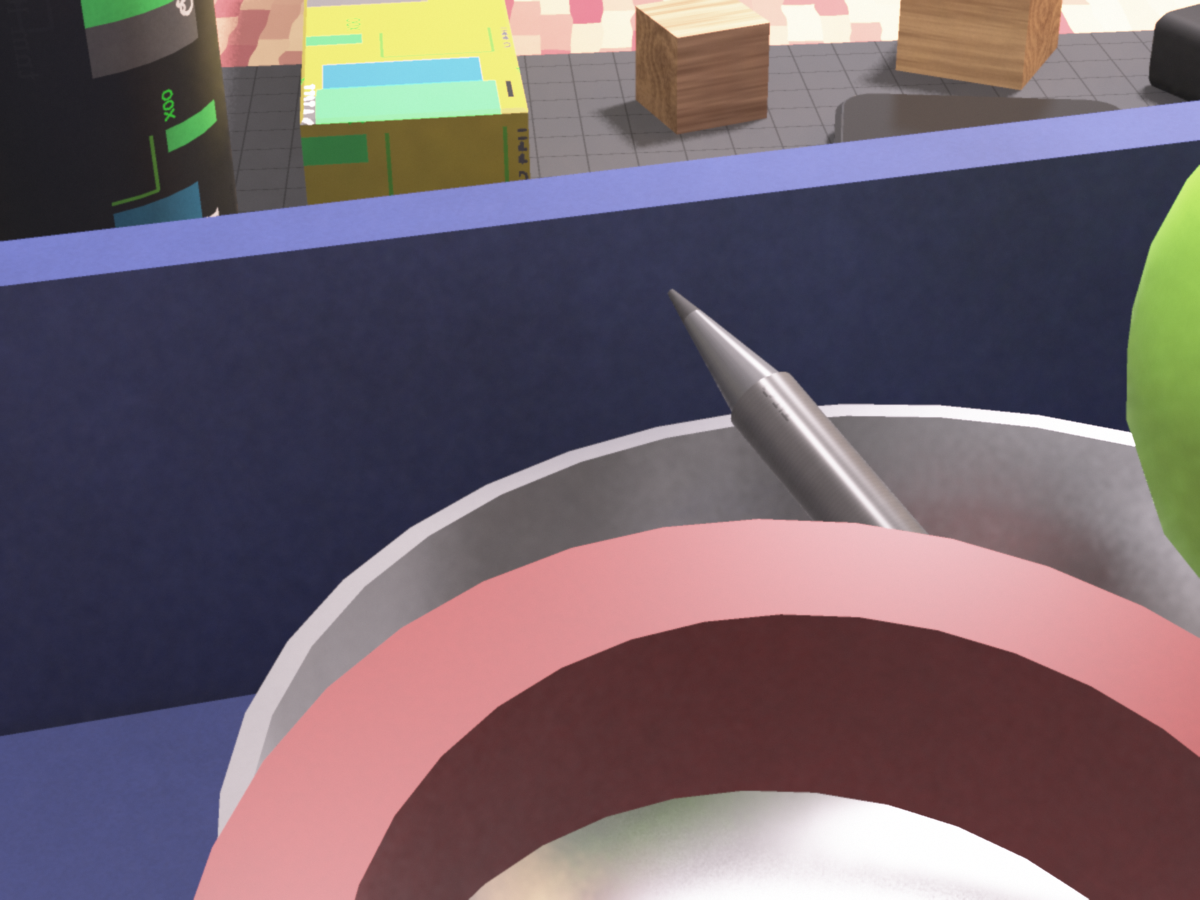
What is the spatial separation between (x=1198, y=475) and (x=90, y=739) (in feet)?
0.56

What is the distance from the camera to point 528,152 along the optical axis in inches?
16.04

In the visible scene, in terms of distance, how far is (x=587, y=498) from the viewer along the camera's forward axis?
26.5 centimetres

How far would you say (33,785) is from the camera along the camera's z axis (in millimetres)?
288

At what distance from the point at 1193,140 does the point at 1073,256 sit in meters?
0.02

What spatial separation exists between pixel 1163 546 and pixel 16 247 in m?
0.16

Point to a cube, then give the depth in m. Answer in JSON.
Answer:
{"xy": [701, 63], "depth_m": 0.484}

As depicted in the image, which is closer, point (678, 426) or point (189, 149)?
point (678, 426)

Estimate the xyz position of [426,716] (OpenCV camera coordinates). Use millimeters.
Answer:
(-14, 21, 159)

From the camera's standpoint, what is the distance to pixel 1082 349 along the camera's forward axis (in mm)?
311

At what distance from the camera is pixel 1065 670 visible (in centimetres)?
16.8

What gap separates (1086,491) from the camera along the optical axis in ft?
0.88

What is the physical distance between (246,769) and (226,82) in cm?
34.2

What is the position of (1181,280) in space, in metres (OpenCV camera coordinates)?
(0.058, -0.017, 0.201)

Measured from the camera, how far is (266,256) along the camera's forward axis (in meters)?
0.27

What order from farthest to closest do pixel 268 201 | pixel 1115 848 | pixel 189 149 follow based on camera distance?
pixel 268 201 > pixel 189 149 > pixel 1115 848

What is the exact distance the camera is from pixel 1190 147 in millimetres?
297
